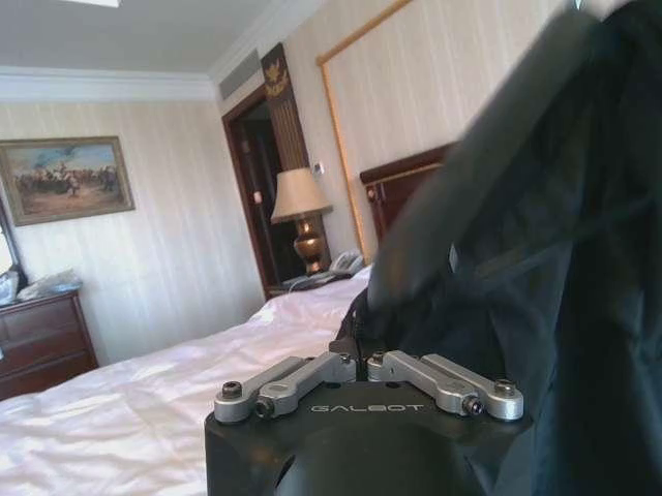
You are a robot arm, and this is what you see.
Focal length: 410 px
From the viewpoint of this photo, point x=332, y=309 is five feet away.
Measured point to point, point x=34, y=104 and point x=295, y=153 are six feet apart.
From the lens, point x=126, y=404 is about four feet away.
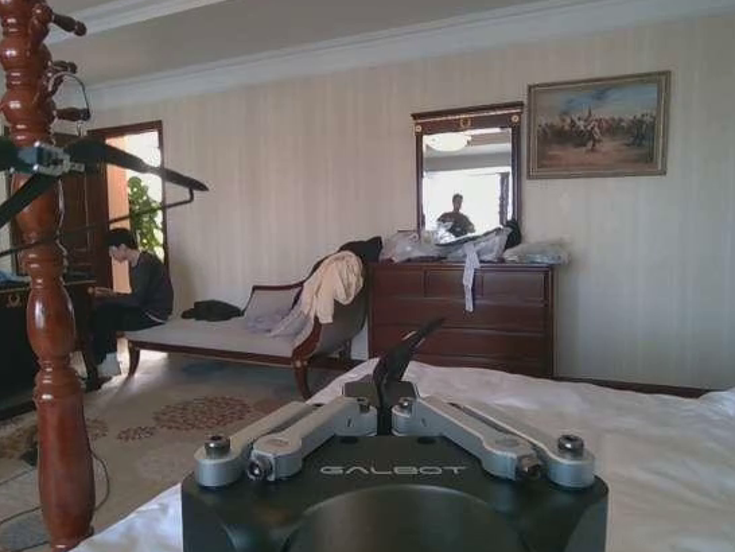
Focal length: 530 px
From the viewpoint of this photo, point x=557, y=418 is five feet away.
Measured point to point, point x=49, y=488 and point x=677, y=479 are four feet apart.
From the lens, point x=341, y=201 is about thirteen feet away.
